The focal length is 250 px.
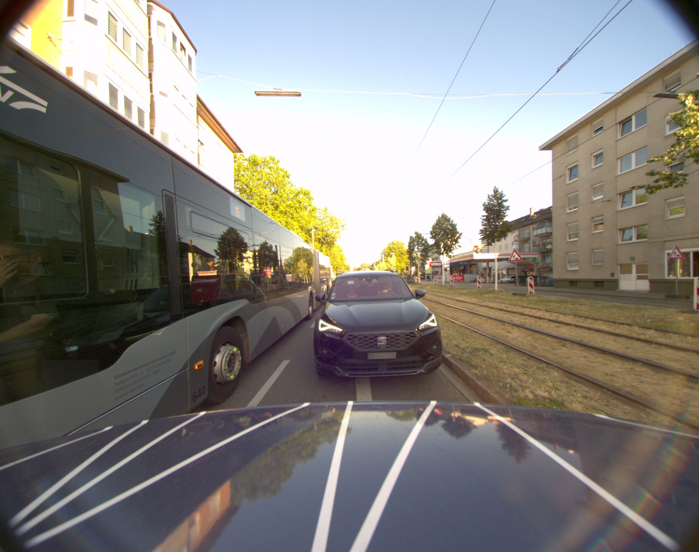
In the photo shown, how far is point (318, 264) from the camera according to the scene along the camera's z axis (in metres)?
11.5

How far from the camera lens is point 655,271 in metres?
16.6

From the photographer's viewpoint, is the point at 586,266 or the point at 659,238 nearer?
the point at 659,238

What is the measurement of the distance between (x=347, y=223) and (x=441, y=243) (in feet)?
84.8

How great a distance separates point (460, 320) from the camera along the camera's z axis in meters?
8.55

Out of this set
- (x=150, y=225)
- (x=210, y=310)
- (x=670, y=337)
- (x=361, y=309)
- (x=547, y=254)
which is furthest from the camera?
(x=547, y=254)

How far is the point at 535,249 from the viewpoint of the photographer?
4758 centimetres

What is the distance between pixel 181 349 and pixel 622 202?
28.7 meters

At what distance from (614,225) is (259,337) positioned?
2707 centimetres

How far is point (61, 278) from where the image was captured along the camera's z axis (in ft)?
5.23

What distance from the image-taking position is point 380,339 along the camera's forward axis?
2.98 metres

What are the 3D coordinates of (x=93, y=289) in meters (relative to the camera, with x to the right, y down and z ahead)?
(-2.04, 0.09, 1.95)

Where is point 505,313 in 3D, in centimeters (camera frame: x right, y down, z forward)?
(614, 138, 973)

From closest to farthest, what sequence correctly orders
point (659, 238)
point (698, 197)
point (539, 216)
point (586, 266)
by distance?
1. point (698, 197)
2. point (659, 238)
3. point (586, 266)
4. point (539, 216)

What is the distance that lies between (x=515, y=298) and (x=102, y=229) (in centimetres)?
1728

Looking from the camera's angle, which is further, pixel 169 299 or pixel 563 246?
pixel 563 246

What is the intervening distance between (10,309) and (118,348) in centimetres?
54

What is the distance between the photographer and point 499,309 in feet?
35.8

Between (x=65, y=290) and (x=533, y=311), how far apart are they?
12.8m

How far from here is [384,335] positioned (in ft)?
10.3

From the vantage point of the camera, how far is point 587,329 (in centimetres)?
698

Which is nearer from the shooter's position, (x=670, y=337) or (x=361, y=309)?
(x=361, y=309)

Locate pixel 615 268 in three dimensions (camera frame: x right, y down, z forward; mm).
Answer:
(20541, -770, 19079)
